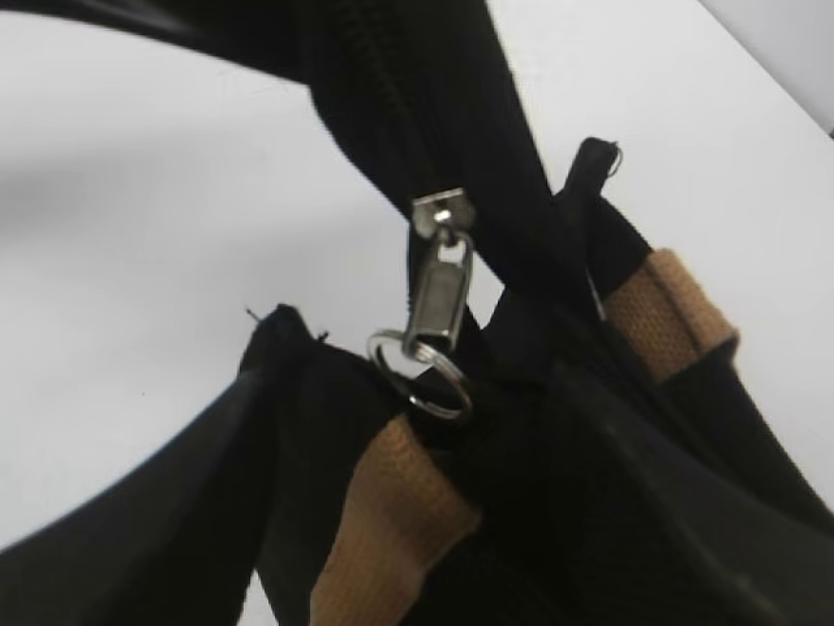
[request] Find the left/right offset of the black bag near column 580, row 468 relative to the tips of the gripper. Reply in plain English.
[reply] The TCP must translate sideways to align with the black bag, by 0.026 m right.
